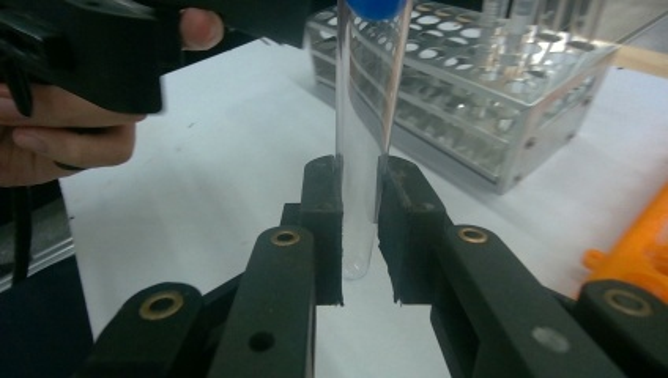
Q1. which of the spot at x=413, y=81 and the spot at x=107, y=303 does the camera see from farther away
A1. spot at x=413, y=81

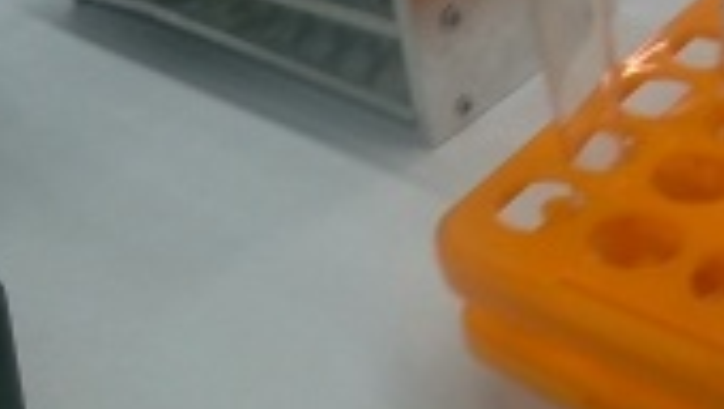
Q2. which of the spot at x=95, y=48 and the spot at x=198, y=181 does the camera see from farther away
A2. spot at x=95, y=48

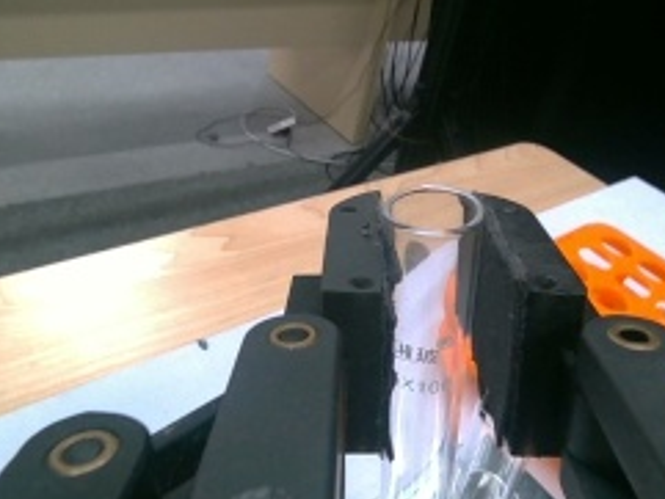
Q3. which of the spot at x=528, y=428 and the spot at x=81, y=4 does the camera see from farther away
A3. spot at x=81, y=4

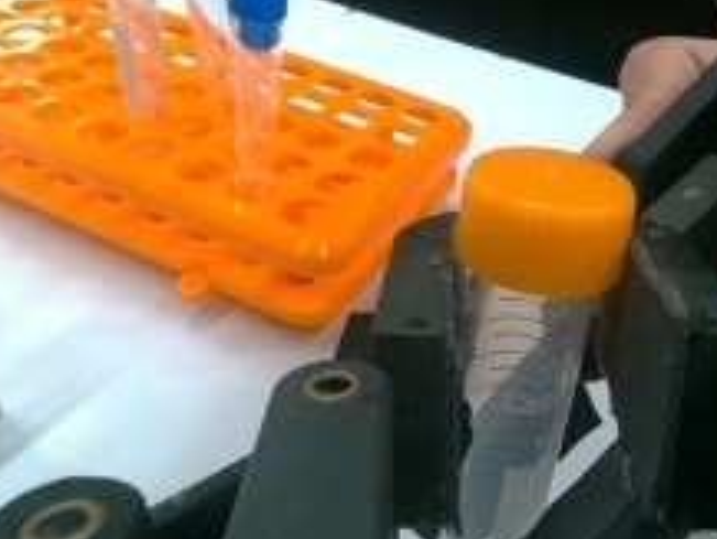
Q4. which of the spot at x=11, y=64 and the spot at x=312, y=186 does the camera see from farther away
A4. spot at x=11, y=64

